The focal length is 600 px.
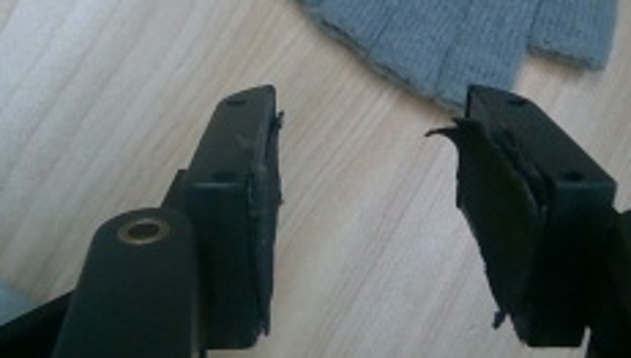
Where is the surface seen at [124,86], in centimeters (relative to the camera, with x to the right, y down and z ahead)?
(-5.8, -2.8, 18.0)

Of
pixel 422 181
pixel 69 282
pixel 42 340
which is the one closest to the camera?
pixel 42 340

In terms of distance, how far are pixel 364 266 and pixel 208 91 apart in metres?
0.072

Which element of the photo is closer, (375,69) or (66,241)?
(66,241)

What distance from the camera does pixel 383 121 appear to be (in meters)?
0.192

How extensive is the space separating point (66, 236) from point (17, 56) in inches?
2.21

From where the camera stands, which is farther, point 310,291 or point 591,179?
point 310,291

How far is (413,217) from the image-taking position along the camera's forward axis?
0.188m

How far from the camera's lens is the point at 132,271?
70 mm

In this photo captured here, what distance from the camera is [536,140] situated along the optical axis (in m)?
0.088

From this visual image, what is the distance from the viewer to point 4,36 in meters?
0.177

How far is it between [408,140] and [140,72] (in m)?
0.087

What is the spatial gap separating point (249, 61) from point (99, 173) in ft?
0.186

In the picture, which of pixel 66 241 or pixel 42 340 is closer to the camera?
pixel 42 340

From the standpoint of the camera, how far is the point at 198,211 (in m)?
0.081

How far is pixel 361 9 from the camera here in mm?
194

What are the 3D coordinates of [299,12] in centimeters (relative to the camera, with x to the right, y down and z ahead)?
(-0.5, -5.5, 19.5)

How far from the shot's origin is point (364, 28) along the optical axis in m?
0.193

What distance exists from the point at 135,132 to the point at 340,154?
0.206 feet

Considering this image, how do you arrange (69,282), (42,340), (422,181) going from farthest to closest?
1. (422,181)
2. (69,282)
3. (42,340)

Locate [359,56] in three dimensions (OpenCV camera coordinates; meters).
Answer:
(0.015, -0.041, 0.194)

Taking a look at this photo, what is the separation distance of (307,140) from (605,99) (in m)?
0.109

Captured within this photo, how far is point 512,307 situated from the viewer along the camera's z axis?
0.087 meters
